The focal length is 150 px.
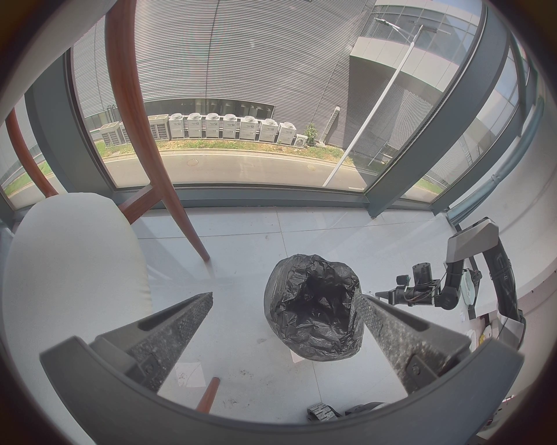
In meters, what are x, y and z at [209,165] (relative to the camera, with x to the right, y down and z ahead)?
(-0.283, -0.236, 0.566)

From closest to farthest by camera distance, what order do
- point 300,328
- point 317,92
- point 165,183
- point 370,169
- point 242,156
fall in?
point 165,183, point 300,328, point 317,92, point 242,156, point 370,169

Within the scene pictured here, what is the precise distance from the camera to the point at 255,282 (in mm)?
519

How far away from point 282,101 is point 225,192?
1.395 ft

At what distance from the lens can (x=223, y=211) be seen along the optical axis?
25.06 inches

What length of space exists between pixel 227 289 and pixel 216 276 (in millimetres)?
63

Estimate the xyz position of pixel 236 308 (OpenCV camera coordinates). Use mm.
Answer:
(-141, 290, 452)

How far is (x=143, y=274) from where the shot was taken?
1.335ft

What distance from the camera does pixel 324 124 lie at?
49.5 centimetres

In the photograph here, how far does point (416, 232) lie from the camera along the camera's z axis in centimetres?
101.8

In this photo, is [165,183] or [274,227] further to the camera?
[274,227]

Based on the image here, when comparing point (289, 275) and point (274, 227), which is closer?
point (289, 275)

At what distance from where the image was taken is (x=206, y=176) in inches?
23.96

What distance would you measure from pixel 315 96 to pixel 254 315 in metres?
0.756

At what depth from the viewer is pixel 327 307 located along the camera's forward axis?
378 millimetres

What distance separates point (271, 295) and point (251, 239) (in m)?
0.323

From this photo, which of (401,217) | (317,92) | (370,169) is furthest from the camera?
(401,217)

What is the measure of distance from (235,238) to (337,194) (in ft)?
2.046

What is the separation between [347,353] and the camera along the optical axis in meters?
0.245

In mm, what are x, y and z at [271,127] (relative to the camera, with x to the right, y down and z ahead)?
(-26, -340, 481)

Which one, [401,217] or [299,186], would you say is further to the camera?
[401,217]

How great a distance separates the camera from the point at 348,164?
2.295 ft

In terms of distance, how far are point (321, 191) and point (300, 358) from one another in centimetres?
78.3
